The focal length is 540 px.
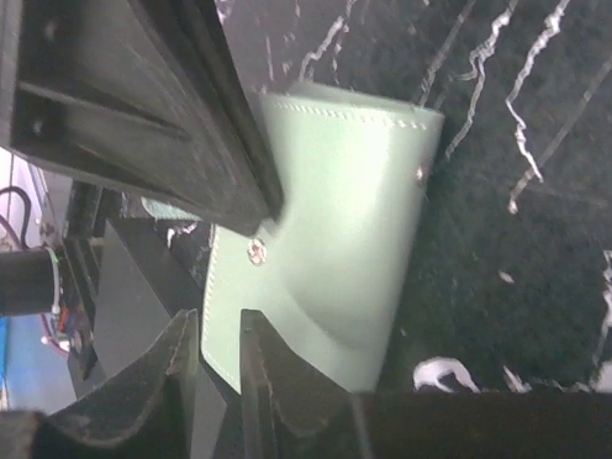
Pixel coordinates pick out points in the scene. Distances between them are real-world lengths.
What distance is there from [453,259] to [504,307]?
0.02 m

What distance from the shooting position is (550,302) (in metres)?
0.14

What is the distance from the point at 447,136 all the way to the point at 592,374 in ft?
0.23

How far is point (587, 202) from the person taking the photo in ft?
0.42

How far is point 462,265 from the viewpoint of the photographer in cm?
15.3

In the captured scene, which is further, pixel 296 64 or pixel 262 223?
pixel 296 64

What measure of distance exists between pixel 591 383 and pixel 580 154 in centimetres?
5.1

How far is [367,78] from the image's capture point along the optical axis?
0.581 ft

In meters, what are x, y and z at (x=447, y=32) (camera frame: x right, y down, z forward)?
(0.037, -0.053, 0.154)

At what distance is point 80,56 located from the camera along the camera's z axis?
0.14m

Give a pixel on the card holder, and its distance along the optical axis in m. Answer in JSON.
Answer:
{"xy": [342, 220], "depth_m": 0.152}

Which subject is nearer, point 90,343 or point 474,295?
point 474,295

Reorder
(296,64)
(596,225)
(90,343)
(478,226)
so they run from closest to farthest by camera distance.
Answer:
(596,225), (478,226), (296,64), (90,343)

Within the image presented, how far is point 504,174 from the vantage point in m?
0.14

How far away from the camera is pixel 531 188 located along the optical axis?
0.452 ft

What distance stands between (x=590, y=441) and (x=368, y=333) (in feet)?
0.39

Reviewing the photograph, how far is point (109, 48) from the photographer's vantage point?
0.465 ft

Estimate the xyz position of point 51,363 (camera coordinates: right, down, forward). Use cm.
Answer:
(-29.3, 15.4, 57.5)
